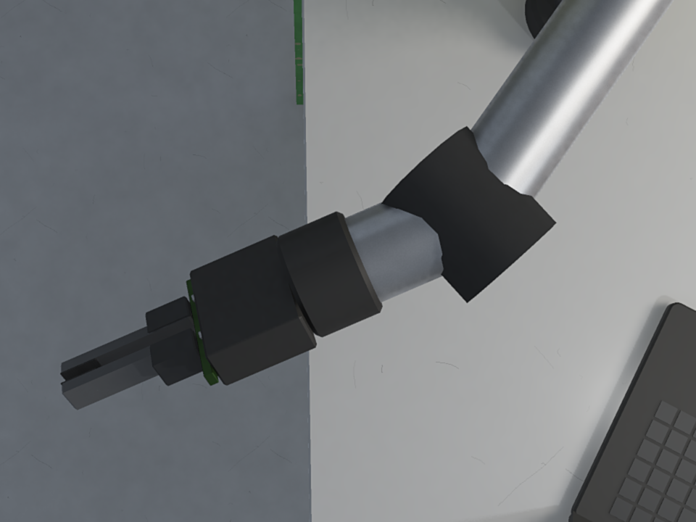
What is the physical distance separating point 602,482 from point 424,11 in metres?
0.464

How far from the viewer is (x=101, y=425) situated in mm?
1671

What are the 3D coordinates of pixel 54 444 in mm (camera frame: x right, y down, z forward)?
(-468, 293, 1664)

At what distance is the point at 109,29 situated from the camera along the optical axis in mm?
1768

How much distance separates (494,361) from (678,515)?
0.688 ft

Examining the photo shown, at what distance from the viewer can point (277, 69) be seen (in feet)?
5.806

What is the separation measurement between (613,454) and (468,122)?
12.98 inches

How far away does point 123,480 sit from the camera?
1660 mm

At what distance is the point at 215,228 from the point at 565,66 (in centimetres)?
115.9

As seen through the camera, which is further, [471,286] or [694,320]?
[694,320]

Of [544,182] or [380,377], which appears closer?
[544,182]

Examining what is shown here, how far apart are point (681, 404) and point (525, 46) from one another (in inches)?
14.21

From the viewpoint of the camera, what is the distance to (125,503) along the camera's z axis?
1.655 meters

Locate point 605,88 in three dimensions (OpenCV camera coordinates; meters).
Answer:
(0.156, -0.105, 0.635)

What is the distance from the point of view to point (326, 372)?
939 millimetres

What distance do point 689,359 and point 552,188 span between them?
0.198 metres

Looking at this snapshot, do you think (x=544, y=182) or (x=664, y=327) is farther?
(x=664, y=327)

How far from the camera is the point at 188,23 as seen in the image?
5.824 feet

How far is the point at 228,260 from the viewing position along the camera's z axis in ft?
2.182

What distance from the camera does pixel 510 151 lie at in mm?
618

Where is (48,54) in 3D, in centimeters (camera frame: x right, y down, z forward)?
(-50.4, -34.7, 175.7)
